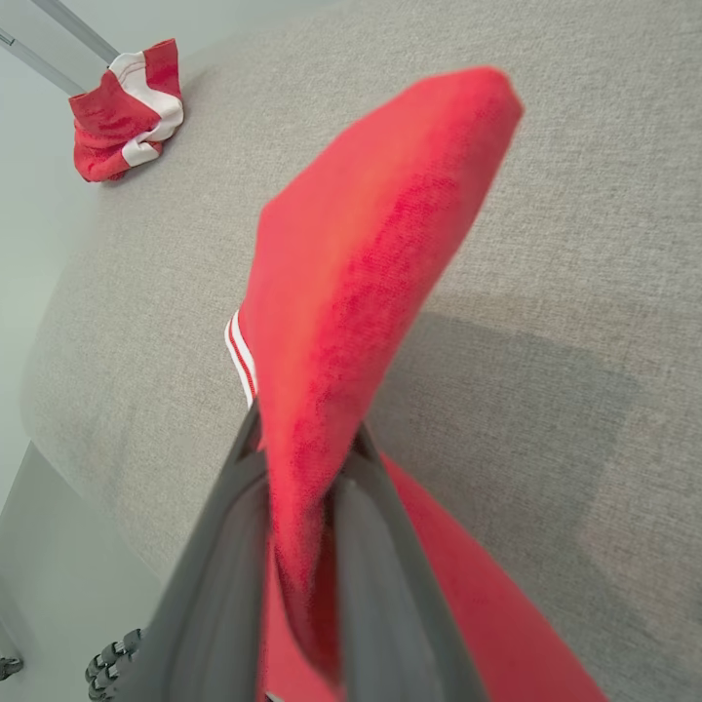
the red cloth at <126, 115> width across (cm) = 9.8
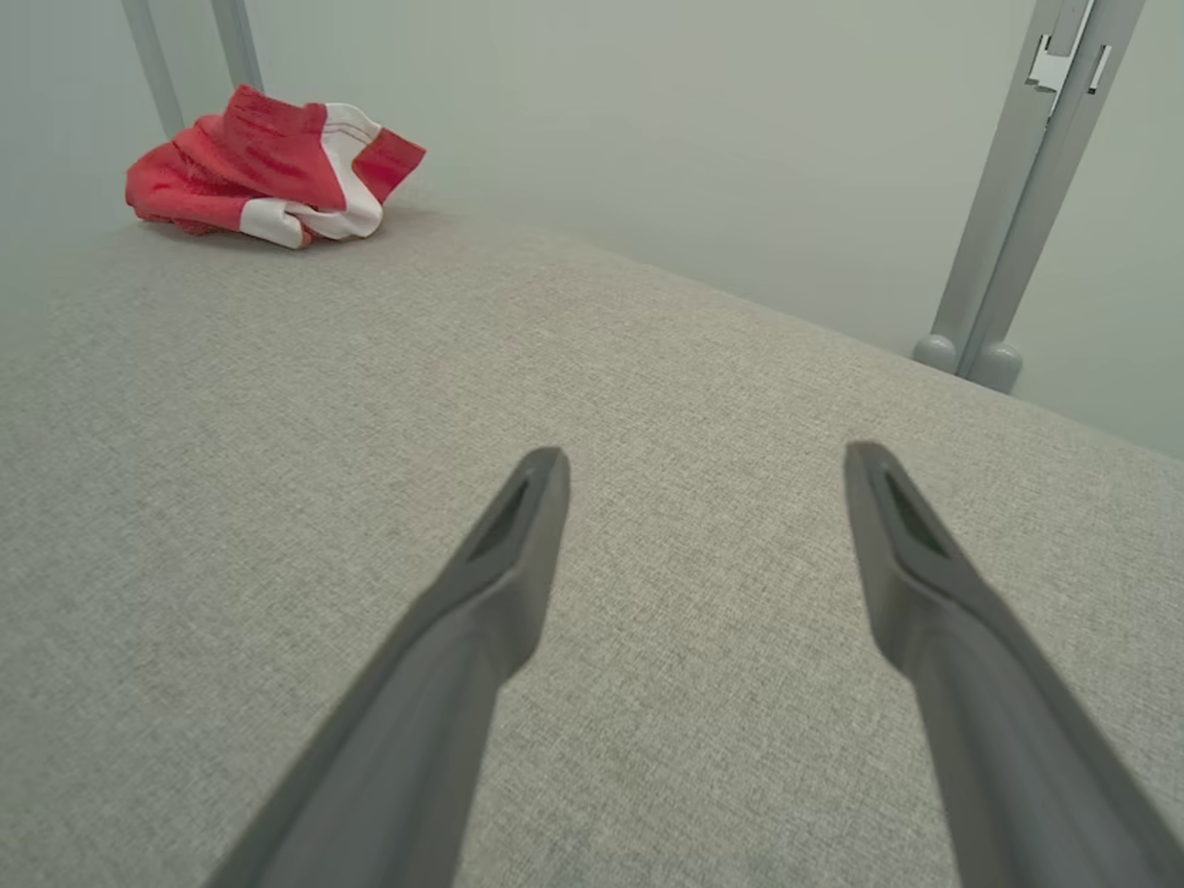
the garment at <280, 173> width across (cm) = 7.9
